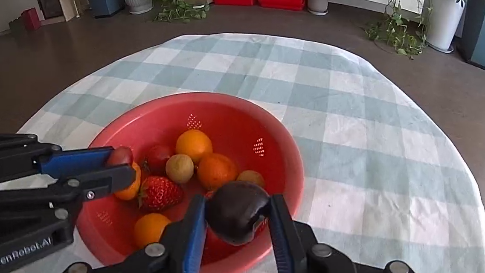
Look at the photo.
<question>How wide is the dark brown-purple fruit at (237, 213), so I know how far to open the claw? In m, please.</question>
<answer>0.026 metres</answer>
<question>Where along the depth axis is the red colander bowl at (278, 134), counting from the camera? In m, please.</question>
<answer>0.228 metres</answer>
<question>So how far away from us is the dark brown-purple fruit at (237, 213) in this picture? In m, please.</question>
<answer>0.108 metres</answer>
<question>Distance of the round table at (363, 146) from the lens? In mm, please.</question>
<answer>281 millimetres</answer>
